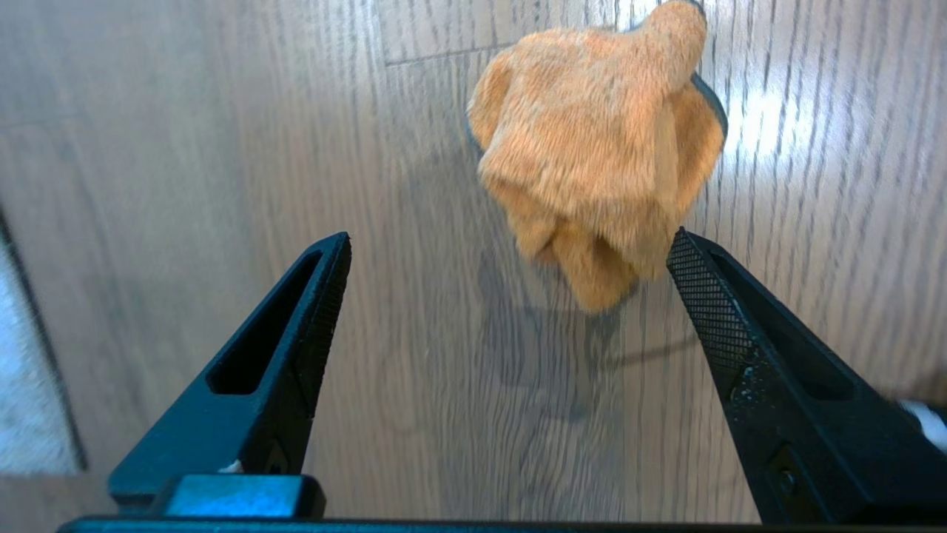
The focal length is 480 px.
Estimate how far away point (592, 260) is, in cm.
21.5
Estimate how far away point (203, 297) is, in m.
0.370
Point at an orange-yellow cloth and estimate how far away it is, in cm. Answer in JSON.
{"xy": [596, 117], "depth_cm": 17.7}
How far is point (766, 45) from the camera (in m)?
0.218
